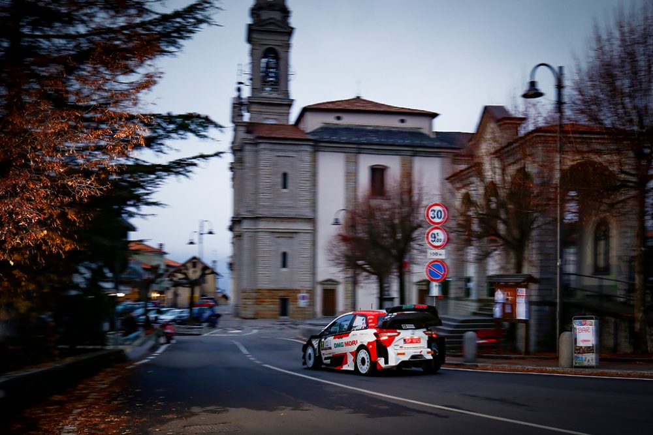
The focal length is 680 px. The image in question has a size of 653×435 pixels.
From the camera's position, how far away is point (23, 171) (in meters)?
10.8

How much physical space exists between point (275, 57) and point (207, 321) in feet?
91.8

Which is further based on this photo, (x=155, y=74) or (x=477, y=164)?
(x=477, y=164)

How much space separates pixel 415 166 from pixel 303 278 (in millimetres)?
17218

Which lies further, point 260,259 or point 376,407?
point 260,259

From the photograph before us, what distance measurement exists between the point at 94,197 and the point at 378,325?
7.23 metres

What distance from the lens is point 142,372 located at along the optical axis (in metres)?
17.8

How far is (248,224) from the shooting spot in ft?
217

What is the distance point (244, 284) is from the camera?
6500 centimetres

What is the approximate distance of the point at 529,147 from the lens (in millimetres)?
24172

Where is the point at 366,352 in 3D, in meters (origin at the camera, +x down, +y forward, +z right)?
(3.26, 16.33, 0.97)

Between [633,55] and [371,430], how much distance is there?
15.5 m

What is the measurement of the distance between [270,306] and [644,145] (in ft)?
159

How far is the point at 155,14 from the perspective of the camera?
39.4ft

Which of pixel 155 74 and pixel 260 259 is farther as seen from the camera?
pixel 260 259

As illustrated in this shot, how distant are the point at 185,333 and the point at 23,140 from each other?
1567 inches

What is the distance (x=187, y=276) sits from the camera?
55.3 metres

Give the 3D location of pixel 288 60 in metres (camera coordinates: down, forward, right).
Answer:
(-15.83, 68.38, -3.86)

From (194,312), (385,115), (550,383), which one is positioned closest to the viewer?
(550,383)

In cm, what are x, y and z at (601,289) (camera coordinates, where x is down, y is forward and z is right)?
(285, 2686, 1090)

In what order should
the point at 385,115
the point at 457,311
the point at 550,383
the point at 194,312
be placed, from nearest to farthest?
the point at 550,383
the point at 457,311
the point at 194,312
the point at 385,115

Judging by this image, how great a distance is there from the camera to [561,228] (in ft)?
66.1

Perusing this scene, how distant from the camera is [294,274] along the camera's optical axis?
215 ft
